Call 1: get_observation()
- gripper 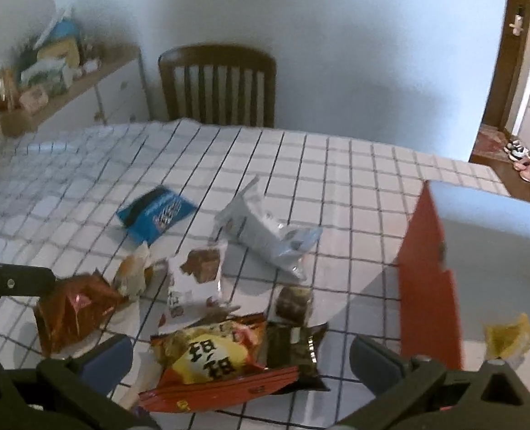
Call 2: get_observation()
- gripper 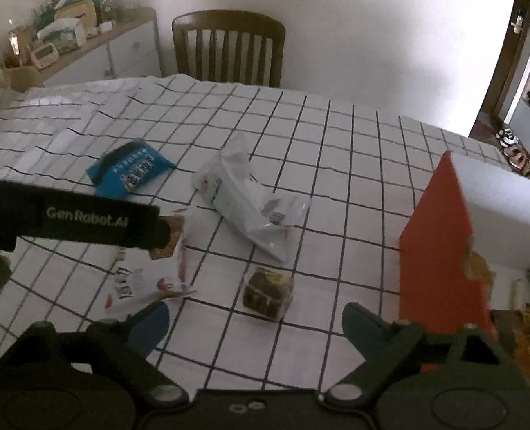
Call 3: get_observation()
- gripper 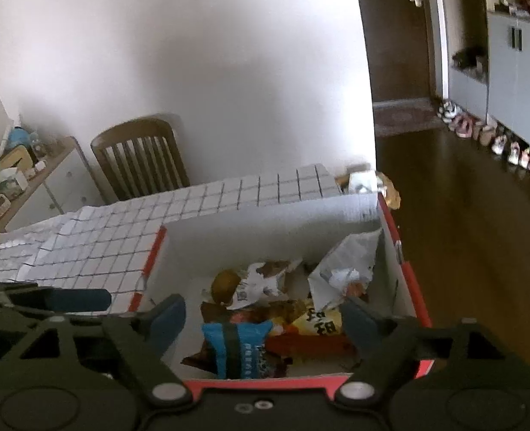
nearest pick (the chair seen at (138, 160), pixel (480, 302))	pixel (480, 302)
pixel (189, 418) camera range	0.05 meters
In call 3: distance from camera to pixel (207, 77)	1.16 meters
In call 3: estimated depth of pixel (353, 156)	1.37 meters
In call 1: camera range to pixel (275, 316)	0.32 meters
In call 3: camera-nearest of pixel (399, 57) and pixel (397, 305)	pixel (397, 305)
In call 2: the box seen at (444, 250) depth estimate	0.18 meters
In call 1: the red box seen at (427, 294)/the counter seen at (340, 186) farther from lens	the counter
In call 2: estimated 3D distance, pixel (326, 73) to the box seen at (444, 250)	1.04 meters
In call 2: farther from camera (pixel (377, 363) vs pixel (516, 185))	pixel (516, 185)
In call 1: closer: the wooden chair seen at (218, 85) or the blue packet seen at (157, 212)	the blue packet
